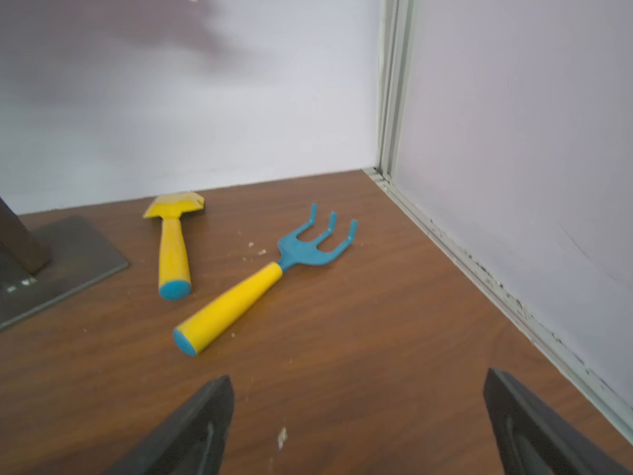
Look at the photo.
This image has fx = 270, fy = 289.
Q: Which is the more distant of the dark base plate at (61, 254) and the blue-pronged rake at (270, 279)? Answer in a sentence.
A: Depth comparison of the dark base plate at (61, 254) and the blue-pronged rake at (270, 279): the farther is the dark base plate.
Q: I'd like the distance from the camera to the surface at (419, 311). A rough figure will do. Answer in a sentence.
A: Relative to the camera, the surface at (419, 311) sits at a depth of 25 centimeters.
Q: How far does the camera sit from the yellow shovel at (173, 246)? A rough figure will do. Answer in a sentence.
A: In this image, the depth of the yellow shovel at (173, 246) is roughly 31 centimeters.
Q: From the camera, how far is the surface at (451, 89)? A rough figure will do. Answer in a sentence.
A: In this image, the depth of the surface at (451, 89) is roughly 35 centimeters.
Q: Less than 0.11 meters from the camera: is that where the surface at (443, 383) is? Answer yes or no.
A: No
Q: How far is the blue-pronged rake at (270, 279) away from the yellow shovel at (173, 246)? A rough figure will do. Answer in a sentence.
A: The blue-pronged rake at (270, 279) and the yellow shovel at (173, 246) are 12 centimeters apart.
